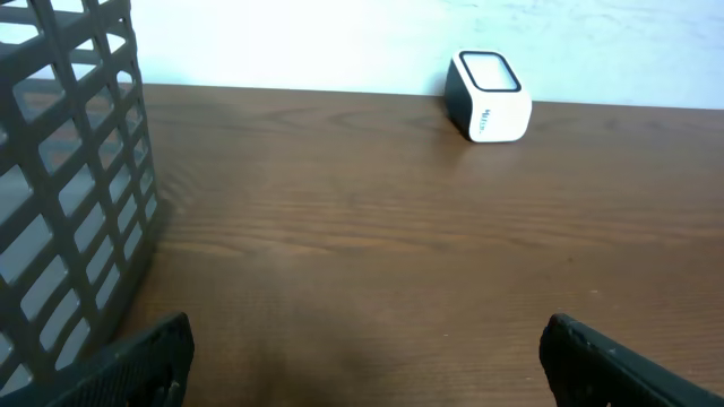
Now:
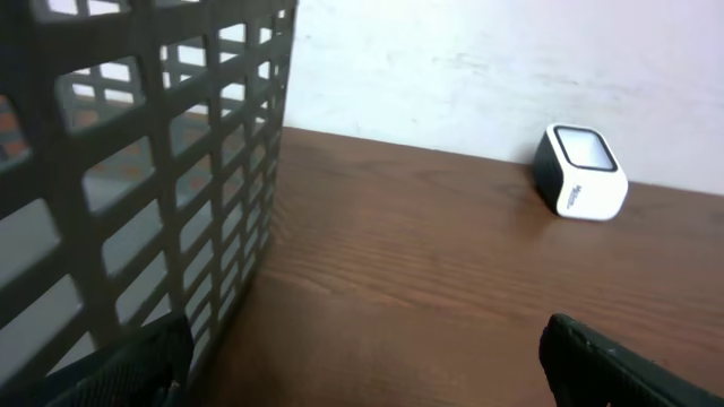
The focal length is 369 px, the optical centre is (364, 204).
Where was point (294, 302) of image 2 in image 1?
[203, 271]
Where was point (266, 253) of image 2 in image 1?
[163, 225]
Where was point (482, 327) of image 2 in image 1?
[404, 260]
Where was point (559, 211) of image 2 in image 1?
[472, 138]
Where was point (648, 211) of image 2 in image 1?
[553, 127]
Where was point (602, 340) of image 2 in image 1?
on the gripper
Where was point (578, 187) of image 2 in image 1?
[487, 110]
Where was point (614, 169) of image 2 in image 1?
[518, 88]
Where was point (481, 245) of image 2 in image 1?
[399, 181]
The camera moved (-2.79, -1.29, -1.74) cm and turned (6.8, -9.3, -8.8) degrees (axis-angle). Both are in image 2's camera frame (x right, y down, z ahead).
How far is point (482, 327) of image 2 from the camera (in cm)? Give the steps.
Same point in image 1: (404, 260)
Lens distortion: small
Without the rotation = (404, 260) rotated by (-6.8, 9.3, 8.8) degrees = (455, 319)
Disparity in x = 455 - 482 = -27 px
Pixels from centre = 455 - 364 = 91 px
Depth = (focal length × move right - pixels from centre × move ahead) / disparity = (369 × (-2.79) - 91 × (-1.74)) / (-27) = (-1029.51 - (-158.34)) / (-27) = -871.17 / (-27) = 32.3 cm
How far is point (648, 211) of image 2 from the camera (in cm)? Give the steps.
Same point in image 1: (553, 127)
Lens distortion: small
Without the rotation = (553, 127) rotated by (-6.8, 9.3, 8.8) degrees = (640, 203)
Disparity in x = 640 - 648 = -8 px, too small to triangulate
Depth by eye ≈ 52.8 cm
